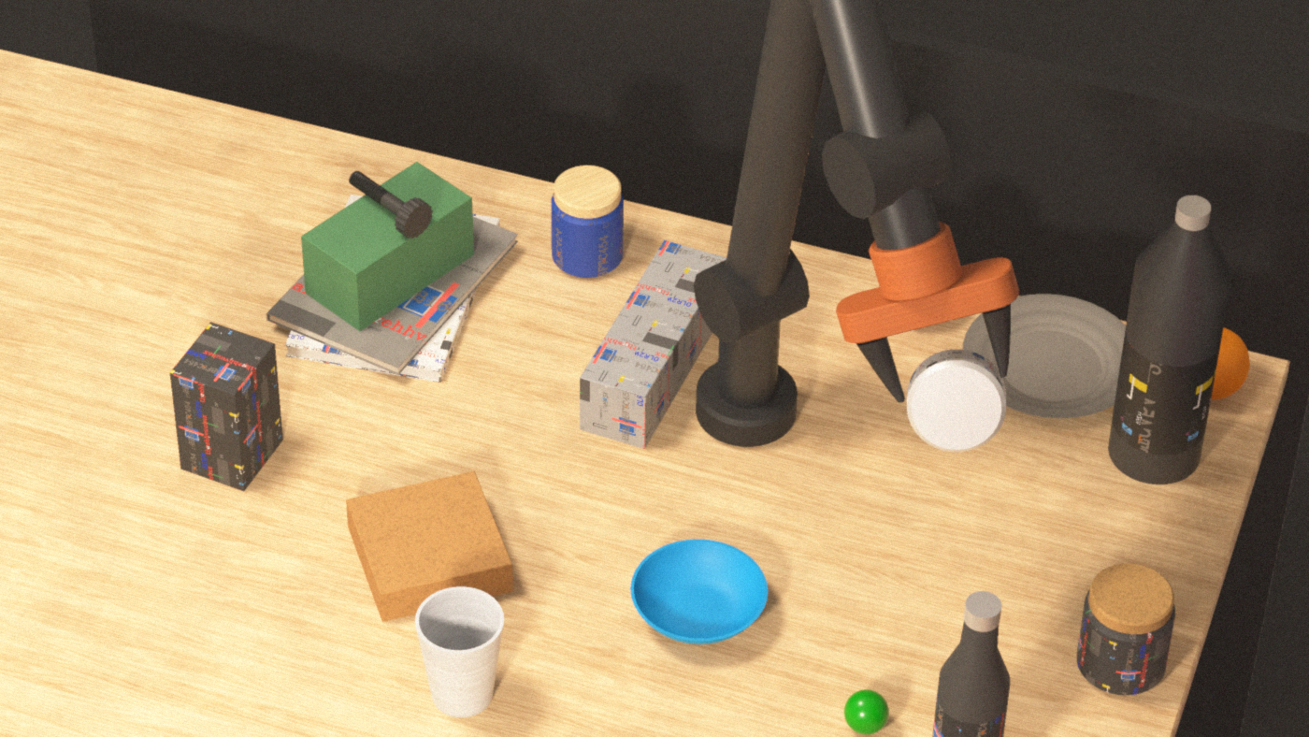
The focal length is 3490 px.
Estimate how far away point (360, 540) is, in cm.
317.7
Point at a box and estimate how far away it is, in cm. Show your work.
Pixel: (381, 257)
Edges: (357, 199), (418, 291)
Size in the image = √((418 − 357)² + (291 − 199)²) = 110 px
Actual size ≈ 10.8 cm
Distance = focal length × actual size ÷ size in the image = 3490 × 10.8 ÷ 110 = 342.7 cm
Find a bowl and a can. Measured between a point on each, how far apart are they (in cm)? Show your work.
Bowl: at (698, 591), depth ≈ 318.1 cm
Can: at (956, 400), depth ≈ 298.7 cm
Difference across the image ≈ 28.0 cm
Depth difference = 318.1 − 298.7 = 19.4 cm
Straight-line distance = √(difference across the image² + depth difference²) = √(28.0² + 19.4²) = 34.1 cm
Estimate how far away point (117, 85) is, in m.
3.693
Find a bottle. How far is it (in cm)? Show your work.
Pixel: (1171, 350)
Edges: (1124, 331), (1219, 347)
Size in the image = √((1219 − 1124)² + (347 − 331)²) = 96 px
Actual size ≈ 8.7 cm
Distance = focal length × actual size ÷ size in the image = 3490 × 8.7 ÷ 96 = 316.3 cm
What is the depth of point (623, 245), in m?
3.500
